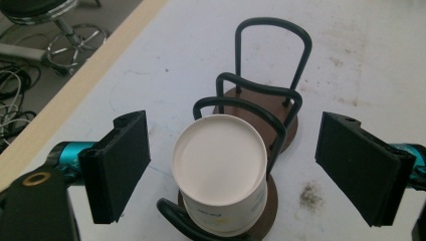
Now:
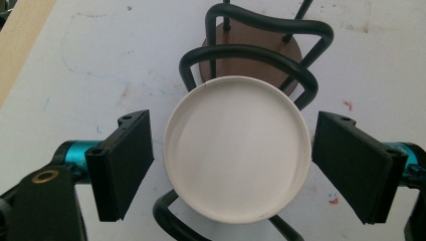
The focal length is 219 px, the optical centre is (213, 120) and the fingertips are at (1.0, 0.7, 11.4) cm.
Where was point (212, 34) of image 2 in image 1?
[220, 92]
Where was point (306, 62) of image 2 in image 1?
[289, 119]
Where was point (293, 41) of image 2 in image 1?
[292, 106]
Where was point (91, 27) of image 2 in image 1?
[136, 81]
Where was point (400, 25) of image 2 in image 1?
[384, 103]
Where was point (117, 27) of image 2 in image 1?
[154, 82]
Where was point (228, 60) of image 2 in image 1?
[237, 111]
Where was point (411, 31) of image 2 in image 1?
[394, 108]
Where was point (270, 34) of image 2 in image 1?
[272, 99]
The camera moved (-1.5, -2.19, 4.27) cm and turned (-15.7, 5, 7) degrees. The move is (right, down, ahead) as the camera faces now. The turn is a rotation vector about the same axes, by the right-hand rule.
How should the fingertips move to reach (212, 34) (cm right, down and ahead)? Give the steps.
Same point in image 1: (220, 92)
Lens distortion: small
Corrected for the turn = (220, 92) rotated by (15.7, -5, -7) degrees = (193, 28)
Shift in x = 193 - 212 = -19 px
Pixels from centre = 193 - 213 = -20 px
Depth = (focal length × move right - pixels from centre × move ahead) / shift = (219 × (-1.5) - (-20) × 4.27) / (-19) = (-328.5 - (-85.4)) / (-19) = -243.1 / (-19) = 12.8 cm
Right of the camera = (x - centre x) × depth / focal length = (212 - 213) × 12.8 / 219 = -0.1 cm
Down from the camera = (y - centre y) × depth / focal length = (34 - 120) × 12.8 / 219 = -5.0 cm
Offset = (right, down, depth) - fingertips = (-0.1, -5.0, 12.8) - (1.0, 0.7, 11.4) = (-1.1, -5.7, 1.4) cm
Would the fingertips close on that exact spot? no
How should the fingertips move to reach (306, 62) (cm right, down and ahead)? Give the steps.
Same point in image 1: (289, 119)
Lens distortion: small
Corrected for the turn = (289, 119) rotated by (15.7, -5, -7) degrees = (267, 50)
Shift in x = 267 - 306 = -39 px
Pixels from centre = 267 - 213 = 54 px
Depth = (focal length × move right - pixels from centre × move ahead) / shift = (219 × (-1.5) - 54 × 4.27) / (-39) = (-328.5 - 230.58) / (-39) = -559.08 / (-39) = 14.3 cm
Right of the camera = (x - centre x) × depth / focal length = (306 - 213) × 14.3 / 219 = 6.1 cm
Down from the camera = (y - centre y) × depth / focal length = (62 - 120) × 14.3 / 219 = -3.8 cm
Offset = (right, down, depth) - fingertips = (6.1, -3.8, 14.3) - (1.0, 0.7, 11.4) = (5.1, -4.5, 2.9) cm
Would the fingertips close on that exact spot? no
